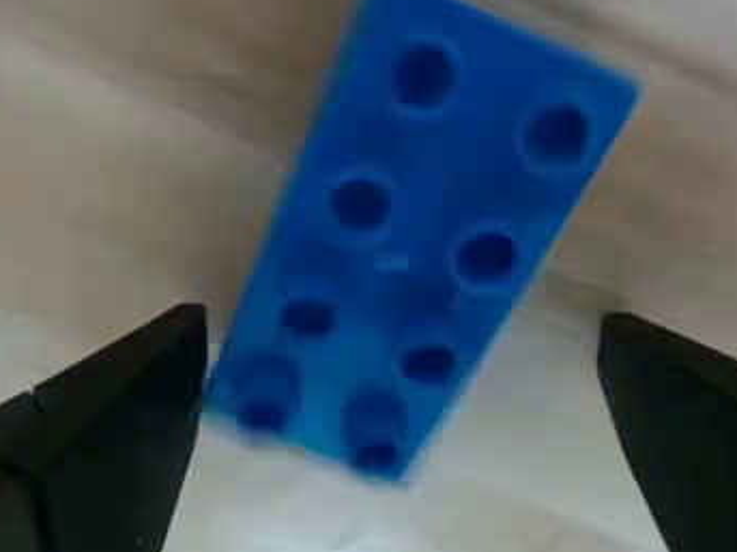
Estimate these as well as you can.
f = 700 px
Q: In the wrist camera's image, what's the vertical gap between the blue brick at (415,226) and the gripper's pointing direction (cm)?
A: Up by 2.3 cm.
